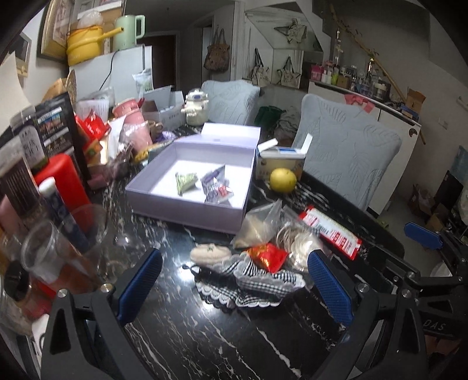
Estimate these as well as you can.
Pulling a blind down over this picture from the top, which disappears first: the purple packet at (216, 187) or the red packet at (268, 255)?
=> the purple packet
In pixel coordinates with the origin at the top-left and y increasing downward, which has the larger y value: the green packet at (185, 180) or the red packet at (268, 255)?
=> the red packet
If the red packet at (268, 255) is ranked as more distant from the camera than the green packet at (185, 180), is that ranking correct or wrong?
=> wrong
